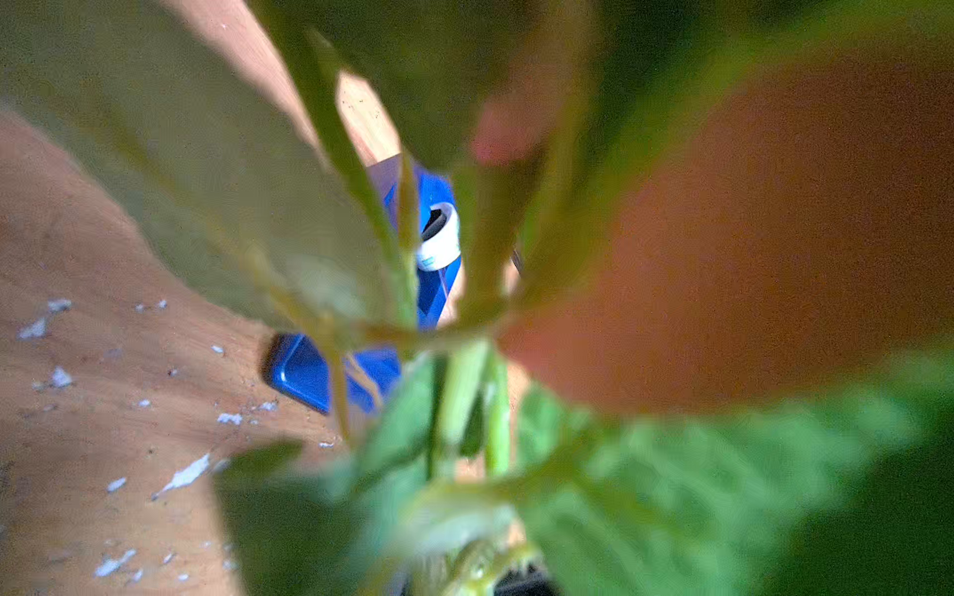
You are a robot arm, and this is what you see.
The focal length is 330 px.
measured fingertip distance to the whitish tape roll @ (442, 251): 0.12m
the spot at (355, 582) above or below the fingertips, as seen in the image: below
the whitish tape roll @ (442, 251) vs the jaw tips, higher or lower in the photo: higher
